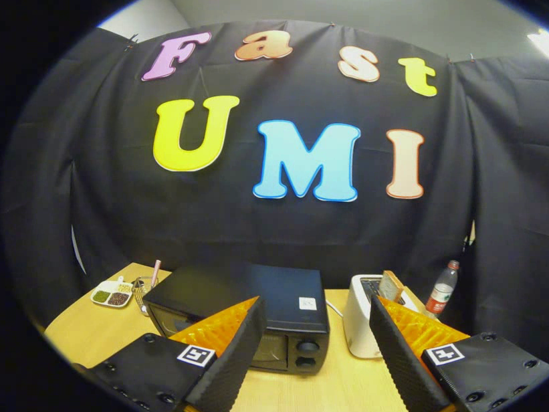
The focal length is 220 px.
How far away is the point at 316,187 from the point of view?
0.703 m

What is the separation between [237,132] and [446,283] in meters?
0.867

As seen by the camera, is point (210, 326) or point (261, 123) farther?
point (261, 123)

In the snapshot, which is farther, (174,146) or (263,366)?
(174,146)

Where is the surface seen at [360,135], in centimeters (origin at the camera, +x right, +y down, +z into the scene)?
(29.0, -29.1, 68.0)

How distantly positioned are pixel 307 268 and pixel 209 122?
0.687m

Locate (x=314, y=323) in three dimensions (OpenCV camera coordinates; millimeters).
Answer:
(51, 205, 278)

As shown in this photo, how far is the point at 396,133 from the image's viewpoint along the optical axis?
0.669m

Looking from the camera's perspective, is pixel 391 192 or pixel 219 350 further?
pixel 391 192

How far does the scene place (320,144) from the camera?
27.01 inches

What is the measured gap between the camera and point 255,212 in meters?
0.715

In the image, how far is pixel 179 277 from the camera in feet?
1.344

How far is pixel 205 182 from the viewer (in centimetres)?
70.2

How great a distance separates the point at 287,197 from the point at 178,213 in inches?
15.29

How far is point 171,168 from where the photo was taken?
27.06 inches

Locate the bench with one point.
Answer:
(315,402)

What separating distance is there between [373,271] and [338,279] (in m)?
0.145

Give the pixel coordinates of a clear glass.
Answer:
[140, 291]

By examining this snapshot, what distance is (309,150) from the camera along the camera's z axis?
0.691 m

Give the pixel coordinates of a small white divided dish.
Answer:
(112, 294)
